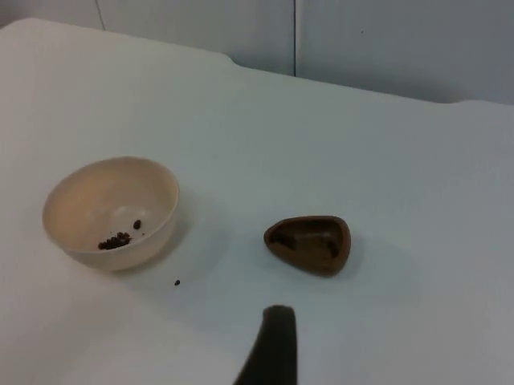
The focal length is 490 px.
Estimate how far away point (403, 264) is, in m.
0.531
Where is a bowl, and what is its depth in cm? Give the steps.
Position in the image: (99, 202)
Opposite edges: (45, 204), (175, 221)
Apparent size = √((175 - 45)² + (221 - 204)²) = 131 px
Physical size ≈ 14.3 cm
Depth = focal length × physical size / apparent size = 490 × 14.3 / 131 = 53.5 cm
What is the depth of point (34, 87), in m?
0.841
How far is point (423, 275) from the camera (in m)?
0.519
